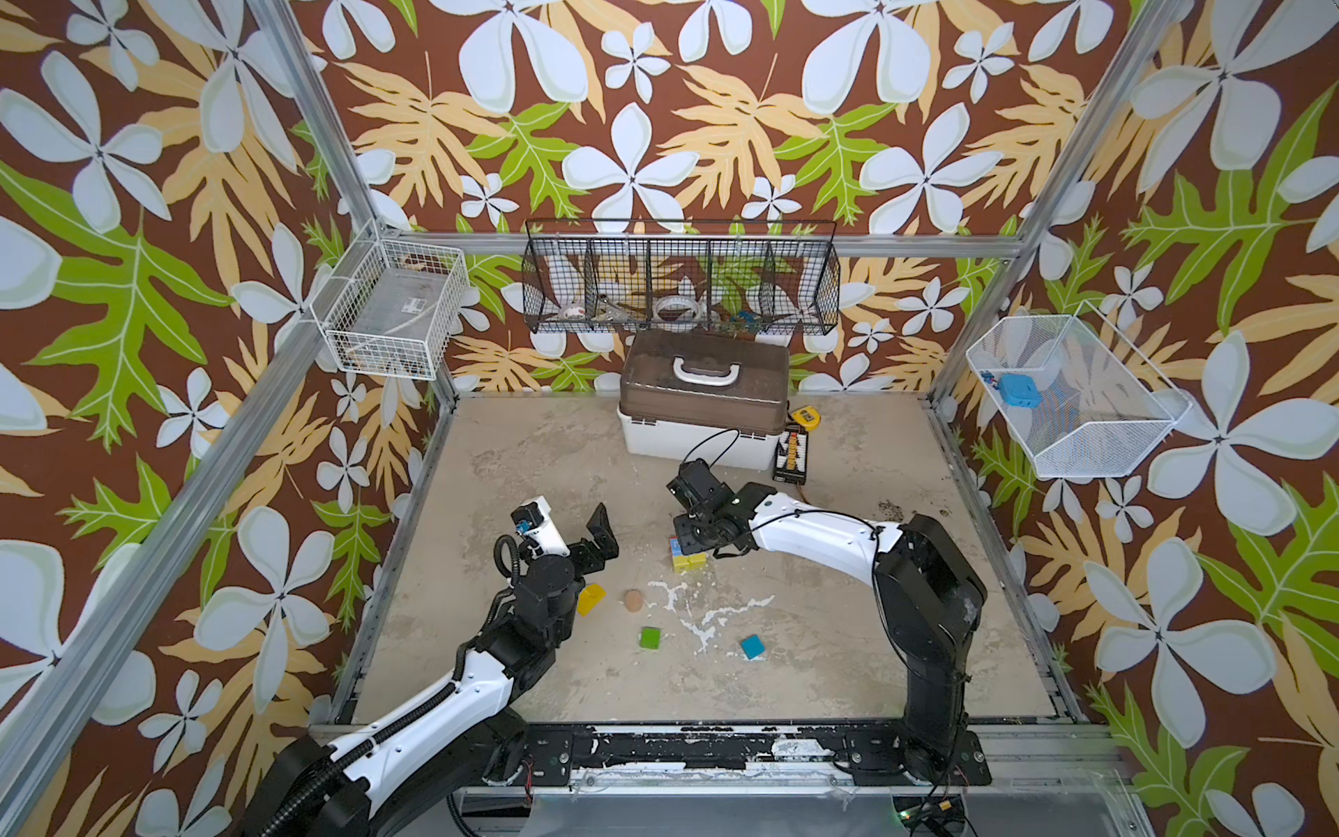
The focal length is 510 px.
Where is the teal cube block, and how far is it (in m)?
(753, 646), 0.863 m
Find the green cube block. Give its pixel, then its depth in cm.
(650, 637), 87.1 cm
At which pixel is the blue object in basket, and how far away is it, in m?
(1019, 390), 0.870 m
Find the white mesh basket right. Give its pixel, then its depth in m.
(1102, 408), 0.792 m
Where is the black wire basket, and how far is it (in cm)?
(651, 277), 98.5 cm
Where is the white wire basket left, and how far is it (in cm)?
(396, 308), 87.3 cm
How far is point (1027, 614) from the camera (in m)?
0.94
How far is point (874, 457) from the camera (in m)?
1.12
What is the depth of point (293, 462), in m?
0.75
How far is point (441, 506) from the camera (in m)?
1.04
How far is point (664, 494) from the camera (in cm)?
105.4
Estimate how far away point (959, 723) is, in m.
0.64
